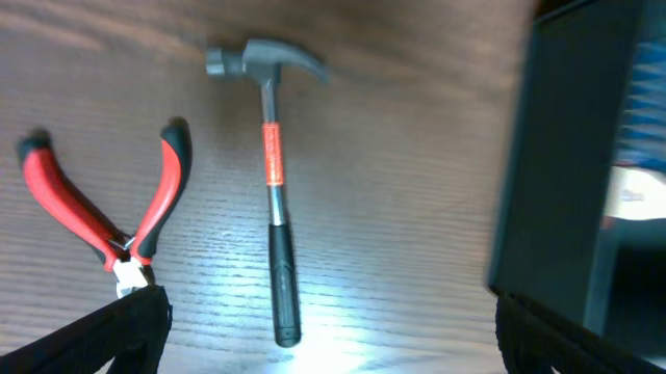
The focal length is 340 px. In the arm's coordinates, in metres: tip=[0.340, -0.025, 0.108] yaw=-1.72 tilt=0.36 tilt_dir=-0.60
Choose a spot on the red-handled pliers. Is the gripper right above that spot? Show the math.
Red-handled pliers: pixel (126, 252)
Where the gripper would land: (302, 215)
Gap right in the picture ≈ -0.103 m
Gap up in the picture ≈ -0.019 m
Picture right, in the arm's axes = (cos(yaw), sin(yaw)) = (cos(-1.72), sin(-1.72)) = (-0.149, -0.989)
Picture up, in the arm's axes = (-sin(yaw), cos(yaw)) = (0.989, -0.149)
Move = gap right · picture right + gap up · picture up = -0.103 · (-0.149, -0.989) + (-0.019) · (0.989, -0.149) = (-0.003, 0.105) m
Target = tip + move = (0.340, -0.025) + (-0.003, 0.105) = (0.337, 0.080) m
Length of the move = √((-0.003)² + 0.105²) = 0.105 m
Lined up (within 0.02 m)? 0.105 ≥ 0.02, so no
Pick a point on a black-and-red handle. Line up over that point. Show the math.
Black-and-red handle: pixel (177, 140)
Where the gripper would land: (302, 215)
Gap right in the picture ≈ -0.071 m
Gap up in the picture ≈ 0.046 m
Picture right, in the arm's axes = (cos(yaw), sin(yaw)) = (cos(-1.72), sin(-1.72)) = (-0.149, -0.989)
Picture up, in the arm's axes = (-sin(yaw), cos(yaw)) = (0.989, -0.149)
Move = gap right · picture right + gap up · picture up = -0.071 · (-0.149, -0.989) + 0.046 · (0.989, -0.149) = (0.056, 0.063) m
Target = tip + move = (0.340, -0.025) + (0.056, 0.063) = (0.396, 0.038) m
Length of the move = √(0.056² + 0.063²) = 0.084 m
Lined up before moving (within 0.02 m)? 0.084 ≥ 0.02, so no
